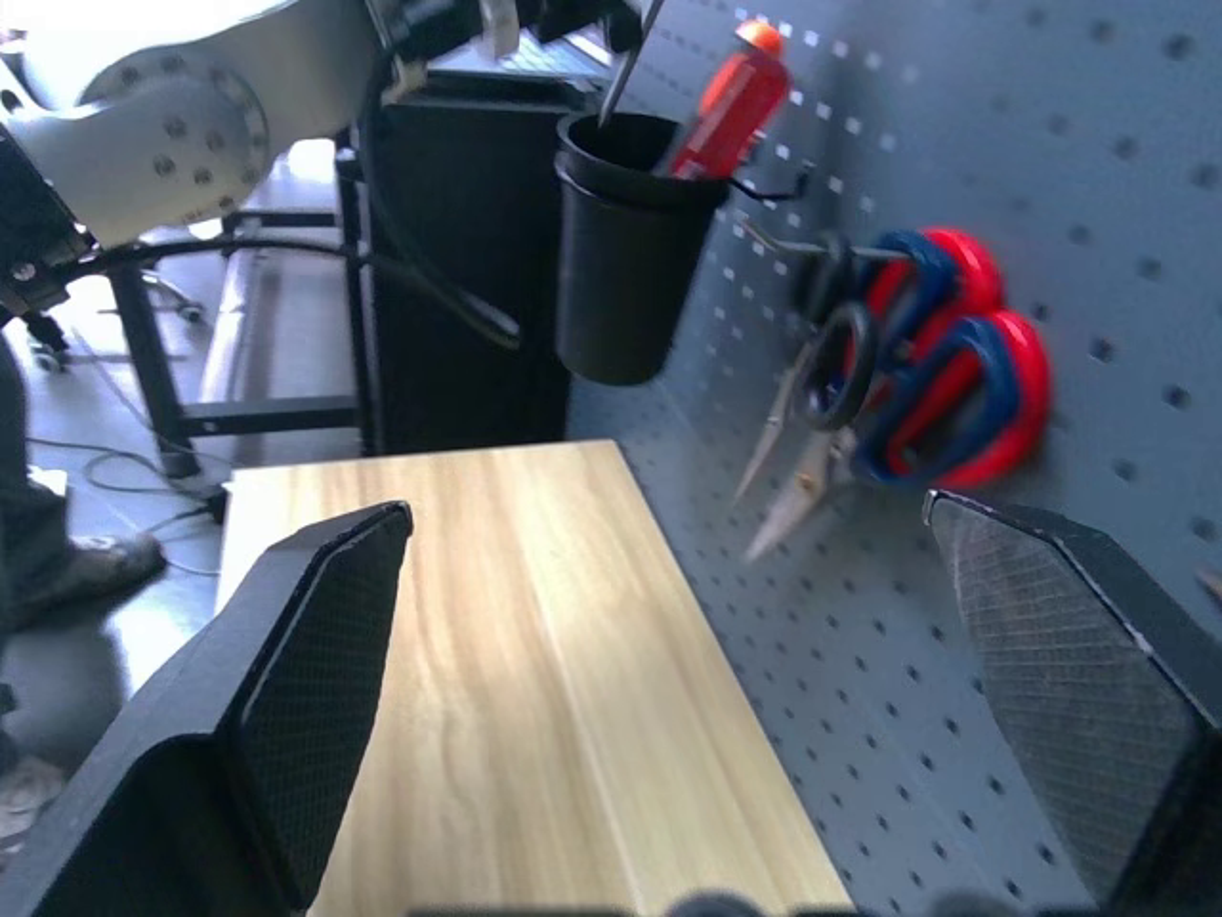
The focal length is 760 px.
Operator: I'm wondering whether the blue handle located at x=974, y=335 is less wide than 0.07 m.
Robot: yep
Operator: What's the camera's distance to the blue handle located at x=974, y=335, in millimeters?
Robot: 221
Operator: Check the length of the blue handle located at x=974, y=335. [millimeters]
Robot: 61
